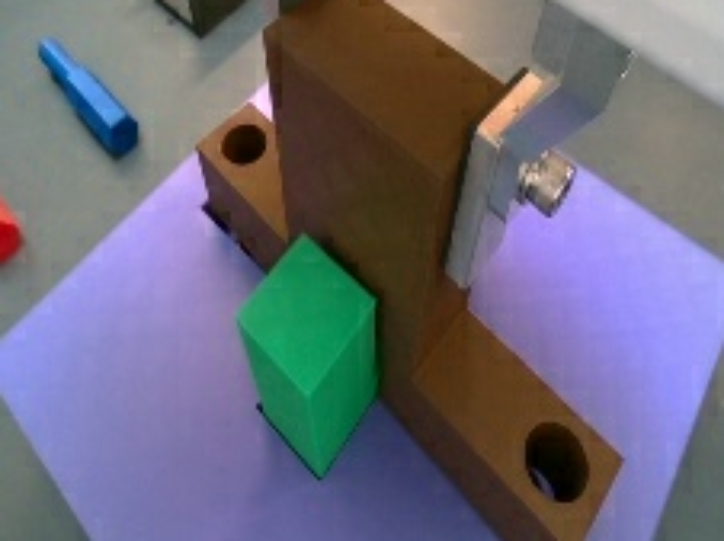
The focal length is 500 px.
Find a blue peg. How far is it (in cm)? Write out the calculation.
Pixel: (84, 91)
Edge pixels: (72, 108), (101, 82)
Size in pixels = √((101 − 72)² + (108 − 82)²) = 39 px
Actual size ≈ 2.5 cm
Distance from the camera = focal length × actual size / size in pixels = 500 × 2.5 / 39 = 32.1 cm
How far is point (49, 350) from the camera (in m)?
0.205
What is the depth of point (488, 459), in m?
0.162
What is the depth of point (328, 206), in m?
0.159
